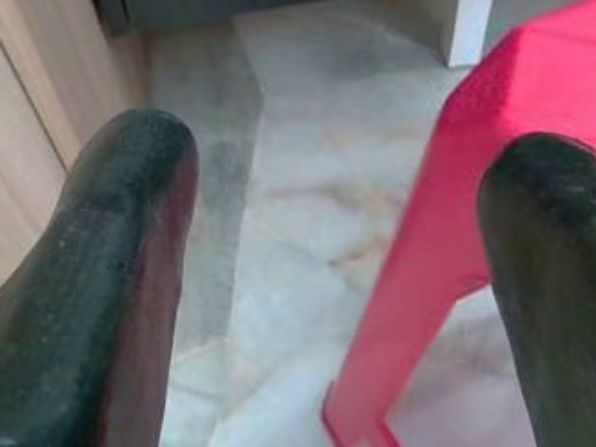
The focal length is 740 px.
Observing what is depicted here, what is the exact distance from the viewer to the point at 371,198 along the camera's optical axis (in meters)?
0.788

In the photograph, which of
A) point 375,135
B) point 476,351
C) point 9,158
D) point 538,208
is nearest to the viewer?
point 538,208

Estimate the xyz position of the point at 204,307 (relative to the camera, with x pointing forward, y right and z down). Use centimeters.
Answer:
(72.7, -8.9, 7.9)

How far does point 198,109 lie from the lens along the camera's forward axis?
86.5 cm

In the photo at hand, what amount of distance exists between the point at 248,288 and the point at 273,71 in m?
0.296

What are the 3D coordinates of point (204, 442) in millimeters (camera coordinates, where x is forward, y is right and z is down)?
(659, -80, 185)

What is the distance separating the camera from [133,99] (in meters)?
0.701

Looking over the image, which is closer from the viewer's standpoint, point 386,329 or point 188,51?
point 386,329

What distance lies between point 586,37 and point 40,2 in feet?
0.998

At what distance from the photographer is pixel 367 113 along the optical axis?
2.808 ft

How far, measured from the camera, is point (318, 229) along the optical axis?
0.769 metres

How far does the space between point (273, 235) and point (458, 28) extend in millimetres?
317

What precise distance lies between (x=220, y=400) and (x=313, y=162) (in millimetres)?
277

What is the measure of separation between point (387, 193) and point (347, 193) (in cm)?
4.2

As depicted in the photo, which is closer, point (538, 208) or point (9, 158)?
point (538, 208)

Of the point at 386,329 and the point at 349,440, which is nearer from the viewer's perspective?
the point at 386,329

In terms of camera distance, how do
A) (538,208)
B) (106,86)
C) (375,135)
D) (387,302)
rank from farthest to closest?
(375,135) > (106,86) > (387,302) > (538,208)

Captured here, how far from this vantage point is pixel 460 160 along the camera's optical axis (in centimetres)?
27.5

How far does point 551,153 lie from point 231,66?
2.749ft

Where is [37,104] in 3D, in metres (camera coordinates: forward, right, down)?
(0.430, -0.153, -0.071)

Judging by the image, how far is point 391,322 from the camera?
1.372 ft

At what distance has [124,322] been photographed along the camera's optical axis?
64 mm

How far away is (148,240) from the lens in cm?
7.4
